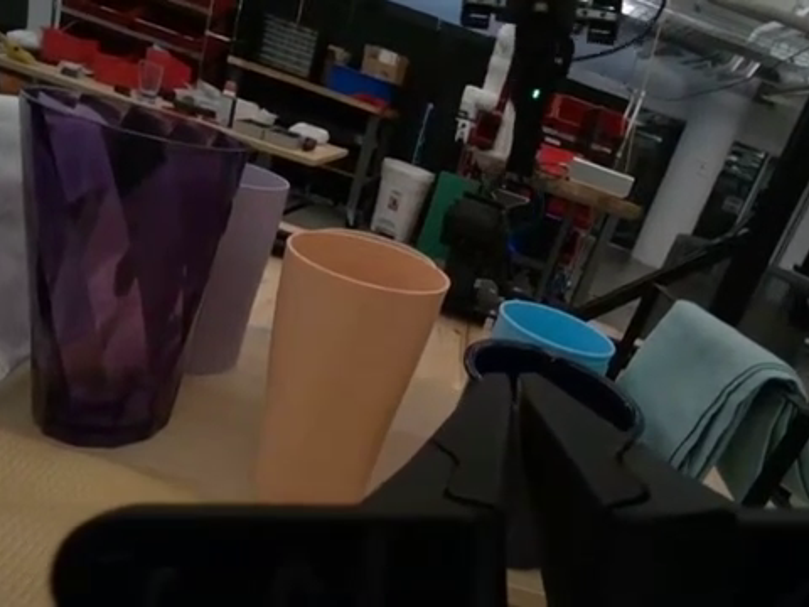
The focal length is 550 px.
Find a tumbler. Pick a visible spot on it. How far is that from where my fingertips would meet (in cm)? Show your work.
Where the fingertips would meet: at (519, 405), depth ≈ 11.0 cm
Tumbler: at (112, 253), depth ≈ 24.3 cm
Forward = object depth - fingertip depth = 24.3 - 11.0 = 13.3 cm
Right of the fingertips ≈ -17.0 cm
Down from the fingertips ≈ -4.4 cm
Total distance = sqrt(forward^2 + right^2 + down^2) = sqrt(13.3^2 + (-17.0)^2 + (-4.4)^2) = 22.0 cm
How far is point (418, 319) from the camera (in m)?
0.268
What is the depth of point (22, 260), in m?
0.277
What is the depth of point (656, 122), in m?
5.649
